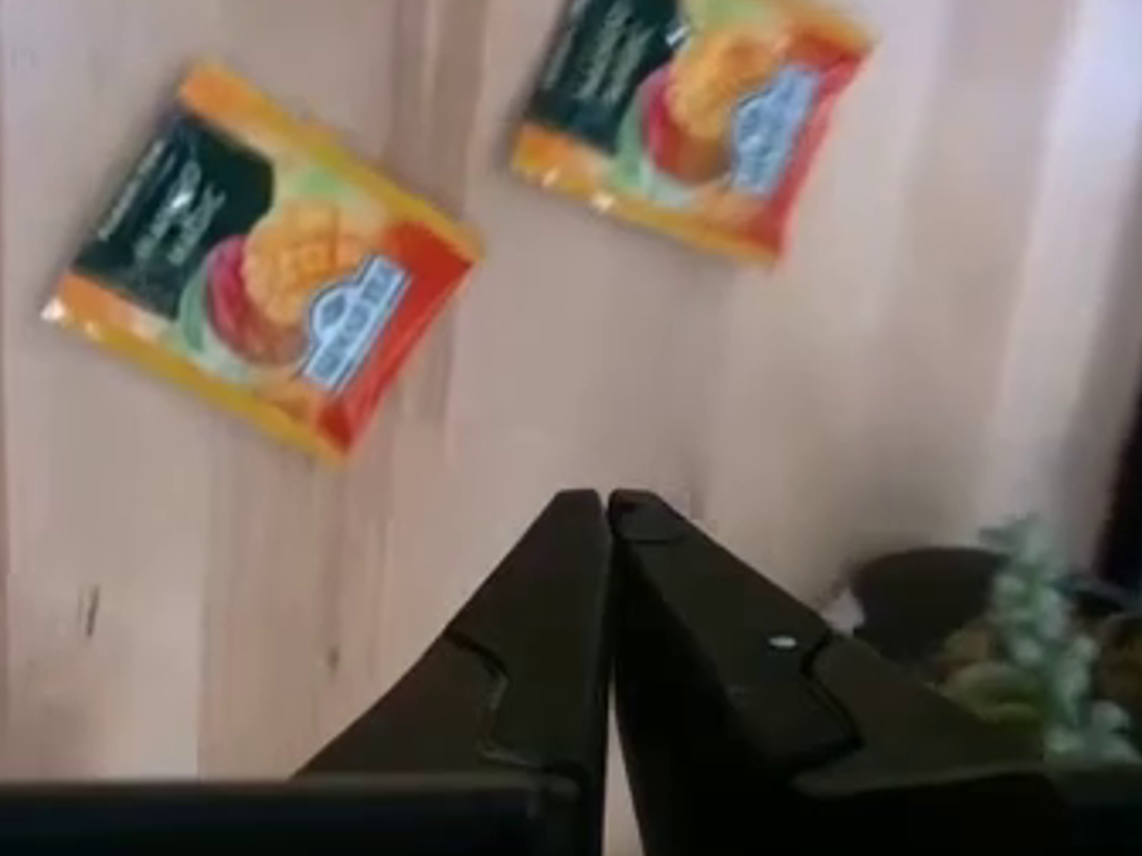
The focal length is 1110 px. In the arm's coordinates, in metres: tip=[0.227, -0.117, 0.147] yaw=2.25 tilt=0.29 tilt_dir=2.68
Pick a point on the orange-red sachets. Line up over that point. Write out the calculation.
Orange-red sachets: pixel (263, 259)
Spot straight below the gripper: (390, 281)
Gap right in the picture ~ -0.028 m
Gap up in the picture ~ 0.006 m
Picture right, in the arm's axes = (cos(yaw), sin(yaw)) = (cos(2.25), sin(2.25)) = (-0.628, 0.778)
Picture up, in the arm's axes = (-sin(yaw), cos(yaw)) = (-0.778, -0.628)
Move = gap right * picture right + gap up * picture up = -0.028 * (-0.628, 0.778) + 0.006 * (-0.778, -0.628) = (0.013, -0.026) m
Target = tip + move = (0.227, -0.117) + (0.013, -0.026) = (0.240, -0.143) m
Length of the move = sqrt(0.013**2 + (-0.026)**2) = 0.029 m
Lined up to begin with (within 0.02 m)? 0.029 >= 0.02, so no
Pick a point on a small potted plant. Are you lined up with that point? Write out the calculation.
Small potted plant: pixel (1072, 660)
Spot straight below the gripper: (390, 281)
Gap right in the picture ~ 0.151 m
Gap up in the picture ~ -0.086 m
Picture right, in the arm's axes = (cos(yaw), sin(yaw)) = (cos(2.25), sin(2.25)) = (-0.628, 0.778)
Picture up, in the arm's axes = (-sin(yaw), cos(yaw)) = (-0.778, -0.628)
Move = gap right * picture right + gap up * picture up = 0.151 * (-0.628, 0.778) + (-0.086) * (-0.778, -0.628) = (-0.028, 0.171) m
Target = tip + move = (0.227, -0.117) + (-0.028, 0.171) = (0.199, 0.054) m
Length of the move = sqrt((-0.028)**2 + 0.171**2) = 0.173 m
Lined up (within 0.02 m)? 0.173 >= 0.02, so no
